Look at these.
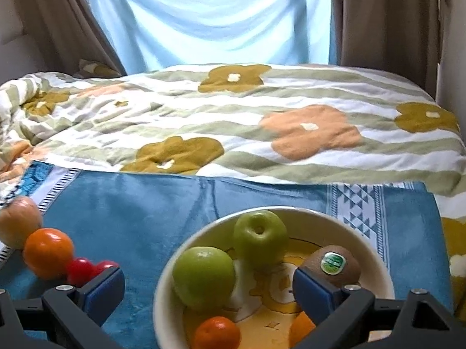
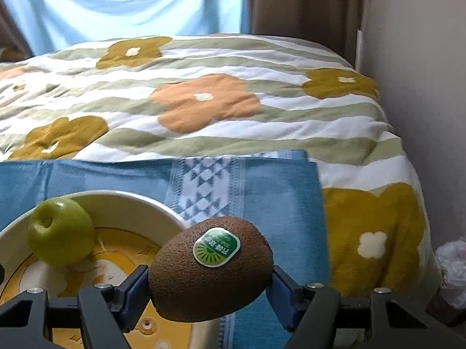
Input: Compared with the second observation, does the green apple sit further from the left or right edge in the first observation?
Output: Left.
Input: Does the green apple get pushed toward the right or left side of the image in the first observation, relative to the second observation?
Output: Right.
